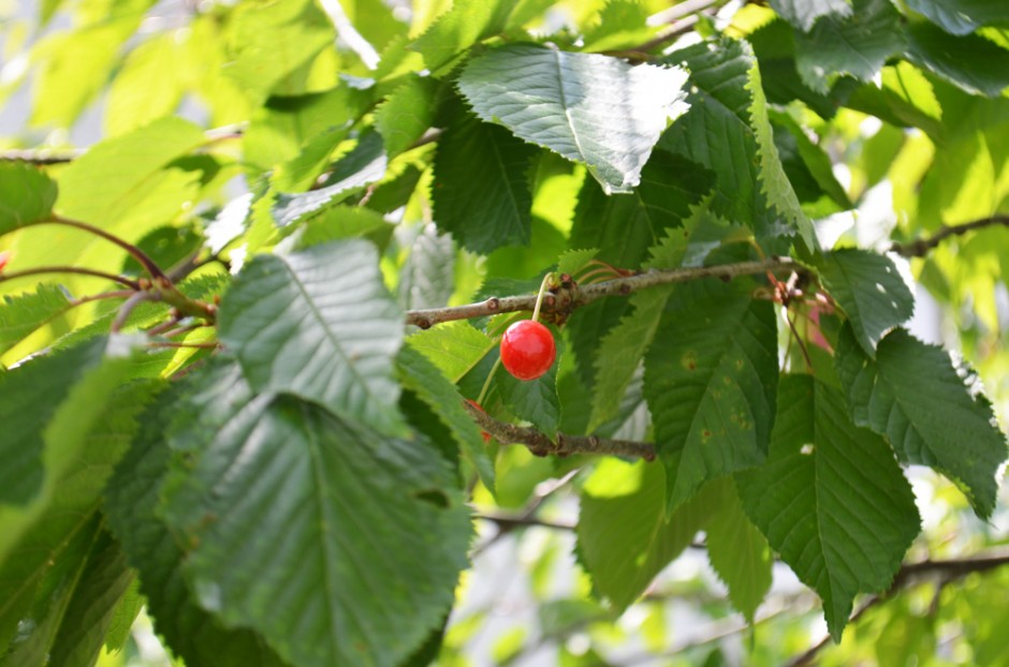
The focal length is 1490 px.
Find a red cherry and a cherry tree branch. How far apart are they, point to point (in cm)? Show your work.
Red cherry: at (527, 350), depth ≈ 45.0 cm
Cherry tree branch: at (597, 290), depth ≈ 49.1 cm
Offset in the image plane ≈ 3.0 cm
Depth offset = 49.1 - 45.0 = 4.1 cm
Total distance = √(offset in the image plane² + depth offset²) = √(3.0² + 4.1²) = 5.1 cm
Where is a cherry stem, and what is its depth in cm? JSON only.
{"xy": [111, 239], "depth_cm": 44.4}
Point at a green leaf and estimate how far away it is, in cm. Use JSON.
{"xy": [831, 500], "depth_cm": 51.3}
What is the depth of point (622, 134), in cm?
45.2
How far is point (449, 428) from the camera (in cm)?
40.0
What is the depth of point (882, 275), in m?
0.527
